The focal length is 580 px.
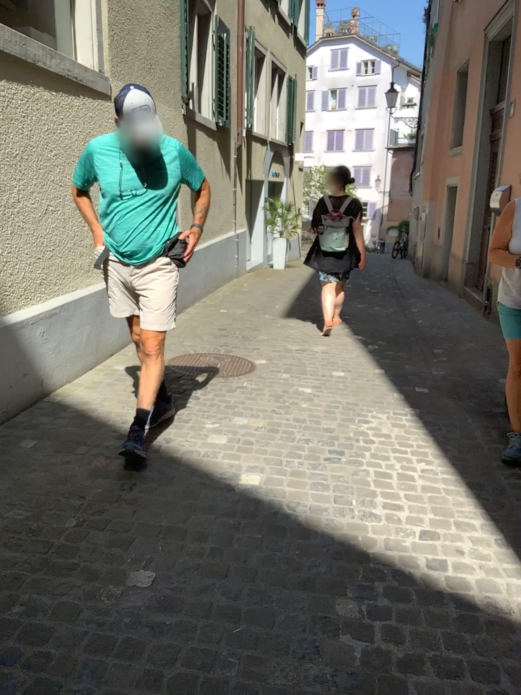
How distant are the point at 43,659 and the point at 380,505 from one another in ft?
4.91

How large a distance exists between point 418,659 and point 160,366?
79.7 inches

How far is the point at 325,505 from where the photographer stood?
257cm

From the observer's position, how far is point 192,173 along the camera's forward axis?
2971 mm

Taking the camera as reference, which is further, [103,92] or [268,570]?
[103,92]

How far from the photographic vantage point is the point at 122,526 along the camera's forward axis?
2307mm

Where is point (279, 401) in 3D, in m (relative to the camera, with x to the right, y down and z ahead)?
(0.12, 0.37, 3.79)

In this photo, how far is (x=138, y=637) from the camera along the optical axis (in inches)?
68.4

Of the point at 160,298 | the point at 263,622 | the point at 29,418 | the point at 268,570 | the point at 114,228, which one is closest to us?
the point at 263,622

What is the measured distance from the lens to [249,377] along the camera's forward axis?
425 cm

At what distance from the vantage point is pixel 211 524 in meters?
2.37

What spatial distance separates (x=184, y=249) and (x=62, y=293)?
4.07 ft

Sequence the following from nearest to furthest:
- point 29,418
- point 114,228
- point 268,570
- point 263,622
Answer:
point 263,622 < point 268,570 < point 114,228 < point 29,418

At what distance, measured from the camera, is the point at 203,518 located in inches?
94.8

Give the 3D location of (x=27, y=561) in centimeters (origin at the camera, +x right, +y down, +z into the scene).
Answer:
(-83, 76, 205)

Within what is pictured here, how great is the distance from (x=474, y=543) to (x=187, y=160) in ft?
7.22

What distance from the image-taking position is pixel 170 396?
12.3 ft

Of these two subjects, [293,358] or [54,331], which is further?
[293,358]

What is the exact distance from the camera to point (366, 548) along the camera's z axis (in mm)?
2262

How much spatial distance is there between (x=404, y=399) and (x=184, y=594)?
2.40 m

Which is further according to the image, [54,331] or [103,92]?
[103,92]

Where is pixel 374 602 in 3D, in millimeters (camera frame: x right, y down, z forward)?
(381, 868, 1960)

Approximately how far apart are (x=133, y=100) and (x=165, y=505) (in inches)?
71.2
